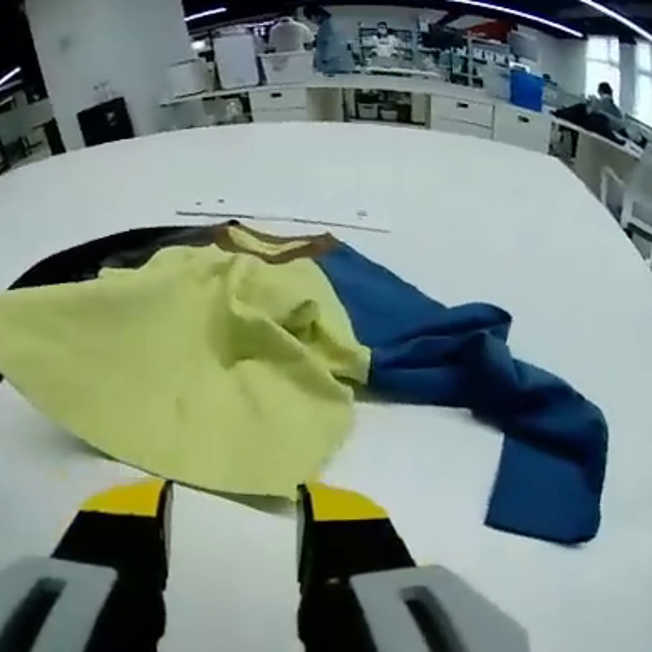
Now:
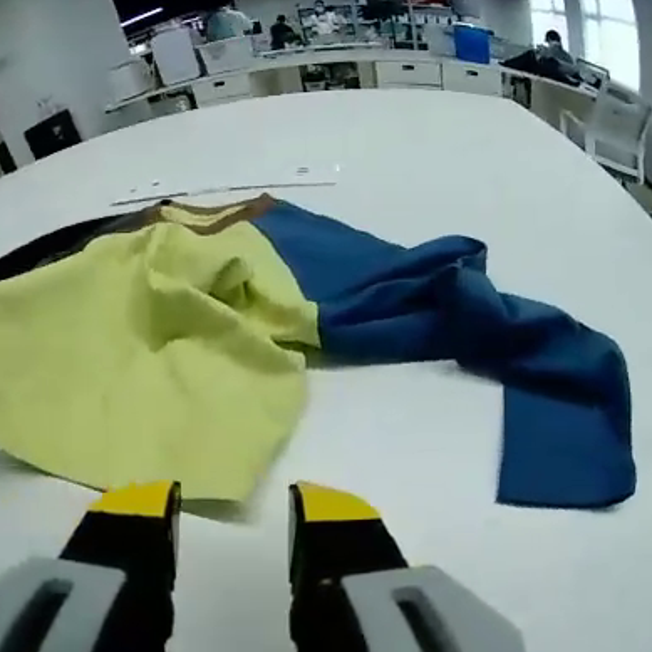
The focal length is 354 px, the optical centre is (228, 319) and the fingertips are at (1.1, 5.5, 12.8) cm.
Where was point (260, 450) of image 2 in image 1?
[313, 463]
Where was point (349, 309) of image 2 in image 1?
[396, 357]
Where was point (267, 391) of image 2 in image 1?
[322, 415]
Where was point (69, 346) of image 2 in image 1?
[150, 352]
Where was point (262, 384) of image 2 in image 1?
[318, 409]
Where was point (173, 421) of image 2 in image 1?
[241, 431]
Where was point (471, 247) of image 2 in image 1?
[500, 316]
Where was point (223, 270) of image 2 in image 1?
[297, 309]
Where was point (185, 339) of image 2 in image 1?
[255, 361]
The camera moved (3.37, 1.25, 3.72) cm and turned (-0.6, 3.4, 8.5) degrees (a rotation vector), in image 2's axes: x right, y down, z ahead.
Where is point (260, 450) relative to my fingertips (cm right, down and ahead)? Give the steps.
Same point in image 1: (313, 463)
Lens distortion: too large to triangulate
Depth ≈ 15.2 cm
Right of the camera ≈ 1.5 cm
Down from the camera ≈ 5.9 cm
From the fingertips = (right, down, depth) − fingertips = (1.5, 5.9, 15.2) − (1.1, 5.5, 12.8) = (0.4, 0.4, 2.4) cm
Between the fingers? no
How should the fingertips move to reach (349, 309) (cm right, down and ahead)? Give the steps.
Same point in image 1: (396, 357)
Lens distortion: too large to triangulate
Depth ≈ 18.0 cm
Right of the camera ≈ 6.4 cm
Down from the camera ≈ -0.5 cm
From the fingertips = (right, down, depth) − fingertips = (6.4, -0.5, 18.0) − (1.1, 5.5, 12.8) = (5.3, -6.0, 5.2) cm
Between the fingers? no
